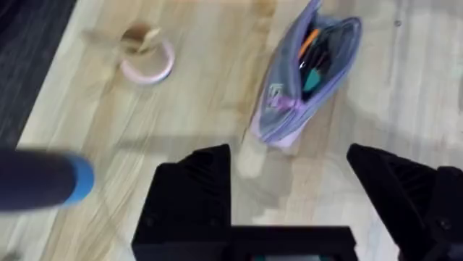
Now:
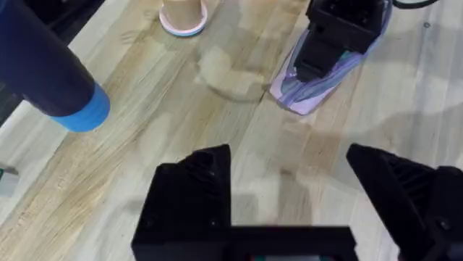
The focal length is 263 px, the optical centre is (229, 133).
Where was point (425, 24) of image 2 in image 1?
[396, 22]
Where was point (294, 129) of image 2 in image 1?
[278, 164]
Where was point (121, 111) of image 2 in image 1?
[105, 177]
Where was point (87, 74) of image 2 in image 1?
[63, 162]
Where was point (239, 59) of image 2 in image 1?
[214, 97]
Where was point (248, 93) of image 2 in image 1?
[230, 133]
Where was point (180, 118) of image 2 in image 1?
hidden
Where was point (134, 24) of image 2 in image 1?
[97, 75]
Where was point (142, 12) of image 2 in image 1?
[101, 59]
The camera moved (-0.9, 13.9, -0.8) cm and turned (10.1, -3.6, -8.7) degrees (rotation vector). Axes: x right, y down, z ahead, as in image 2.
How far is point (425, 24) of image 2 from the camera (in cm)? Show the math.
In image 1: (396, 22)
Lens distortion: small
Corrected for the turn = (396, 22) rotated by (-10.1, 3.6, 8.7) degrees = (423, 97)
Disparity in y = 97 - 24 = 73 px
Pixels from centre = 97 - 133 = -36 px
Depth = (focal length × move down - pixels from centre × move ahead) / disparity = (263 × 13.9 - (-36) × (-0.8)) / 73 = (3655.7 - 28.8) / 73 = 3626.9 / 73 = 49.7 cm
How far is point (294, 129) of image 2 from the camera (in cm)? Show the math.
In image 1: (278, 164)
Lens distortion: small
Corrected for the turn = (278, 164) rotated by (-10.1, 3.6, 8.7) degrees = (288, 222)
Disparity in y = 222 - 129 = 93 px
Pixels from centre = 222 - 133 = 89 px
Depth = (focal length × move down - pixels from centre × move ahead) / disparity = (263 × 13.9 - 89 × (-0.8)) / 93 = (3655.7 - (-71.2)) / 93 = 3726.9 / 93 = 40.1 cm
